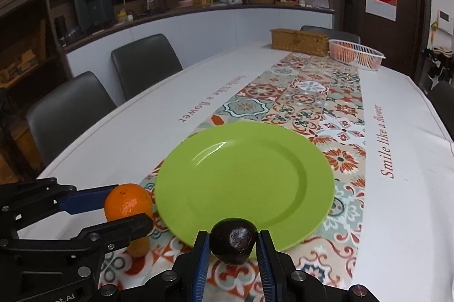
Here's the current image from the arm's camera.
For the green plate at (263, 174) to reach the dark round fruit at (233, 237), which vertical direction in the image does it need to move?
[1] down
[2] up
1

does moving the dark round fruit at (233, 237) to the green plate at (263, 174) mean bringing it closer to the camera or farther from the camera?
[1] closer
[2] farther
2

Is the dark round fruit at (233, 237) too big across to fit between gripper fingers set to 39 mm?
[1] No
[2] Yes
1

